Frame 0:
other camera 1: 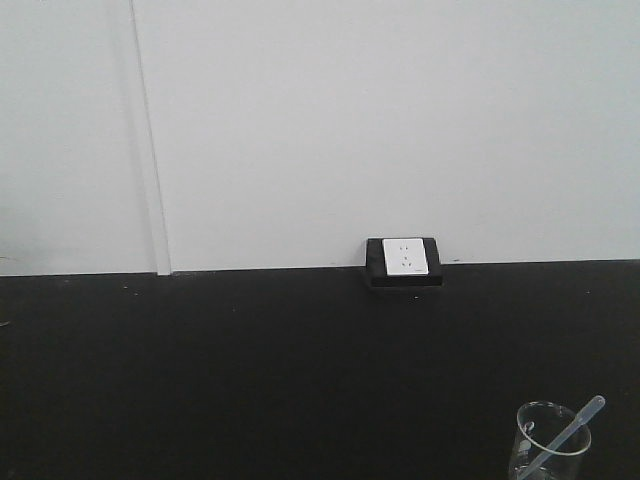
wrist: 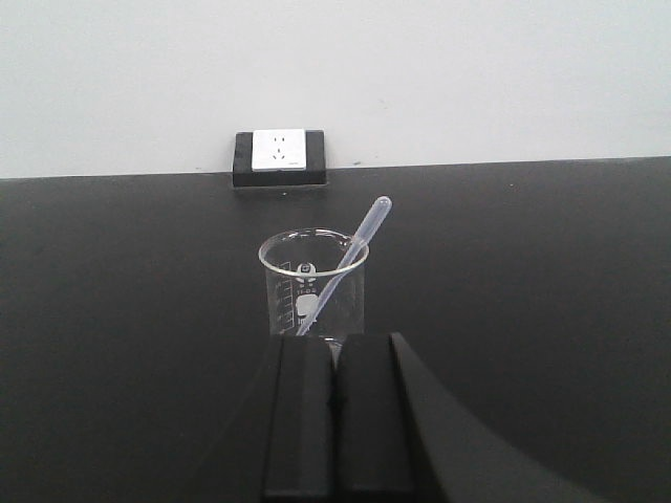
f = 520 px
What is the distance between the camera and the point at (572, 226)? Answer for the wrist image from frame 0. 63.0 cm or so.
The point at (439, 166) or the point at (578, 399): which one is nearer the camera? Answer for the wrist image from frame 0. The point at (578, 399) is closest.
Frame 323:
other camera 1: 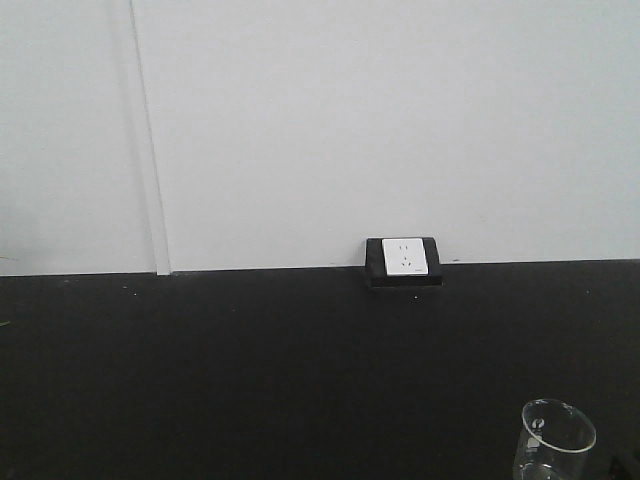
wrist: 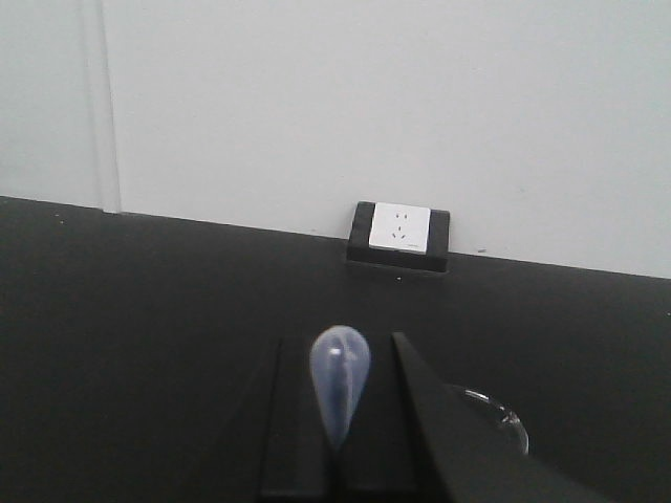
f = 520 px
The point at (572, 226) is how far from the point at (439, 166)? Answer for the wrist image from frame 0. About 30.6 cm.
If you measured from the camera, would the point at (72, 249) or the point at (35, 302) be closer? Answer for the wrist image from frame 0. That's the point at (35, 302).
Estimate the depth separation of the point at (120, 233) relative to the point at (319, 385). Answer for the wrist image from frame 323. The point at (120, 233) is farther by 71.8 cm.
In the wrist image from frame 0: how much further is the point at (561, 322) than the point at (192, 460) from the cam Roughly 12.6 cm farther from the camera.
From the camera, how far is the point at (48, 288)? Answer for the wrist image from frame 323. I'd say 62.5 cm.
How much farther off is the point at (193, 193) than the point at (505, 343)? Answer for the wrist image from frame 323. Close to 29.8 cm.
